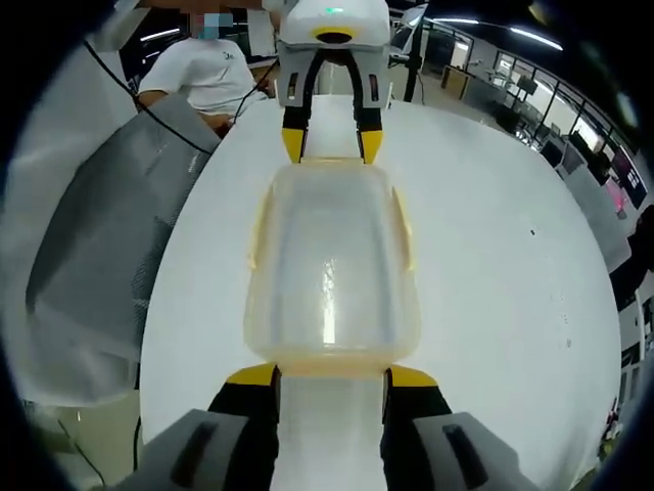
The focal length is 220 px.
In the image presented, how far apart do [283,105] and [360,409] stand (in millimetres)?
282

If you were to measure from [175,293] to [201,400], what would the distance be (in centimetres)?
12.4

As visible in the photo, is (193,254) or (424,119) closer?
(193,254)

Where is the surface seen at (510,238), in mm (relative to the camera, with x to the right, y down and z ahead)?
(281, -33, 243)

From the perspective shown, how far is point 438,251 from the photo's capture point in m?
0.230

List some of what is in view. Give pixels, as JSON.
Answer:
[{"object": "white shirt", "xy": [203, 78]}, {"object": "clear plastic food container", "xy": [328, 257]}]

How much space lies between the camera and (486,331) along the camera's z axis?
0.593 ft

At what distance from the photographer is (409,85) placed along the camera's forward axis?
635 millimetres

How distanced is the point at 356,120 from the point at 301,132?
0.053 m

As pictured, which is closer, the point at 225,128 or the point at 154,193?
the point at 154,193

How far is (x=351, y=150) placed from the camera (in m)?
0.323

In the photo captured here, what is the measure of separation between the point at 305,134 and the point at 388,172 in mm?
162

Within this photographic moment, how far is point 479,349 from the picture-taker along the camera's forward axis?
173 millimetres

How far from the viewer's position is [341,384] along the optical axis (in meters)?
0.165

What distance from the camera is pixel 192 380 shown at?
158 millimetres

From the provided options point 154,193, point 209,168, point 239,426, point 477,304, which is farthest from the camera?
point 209,168

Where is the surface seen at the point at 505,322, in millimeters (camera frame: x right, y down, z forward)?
(211, 75, 184)

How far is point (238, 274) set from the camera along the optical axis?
215 millimetres
